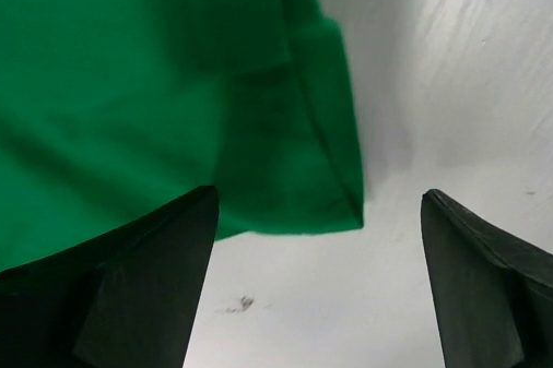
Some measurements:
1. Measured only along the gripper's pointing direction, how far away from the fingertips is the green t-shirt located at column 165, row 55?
Approximately 1.7 cm.
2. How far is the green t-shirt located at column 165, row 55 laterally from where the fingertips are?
4.3 cm to the left.
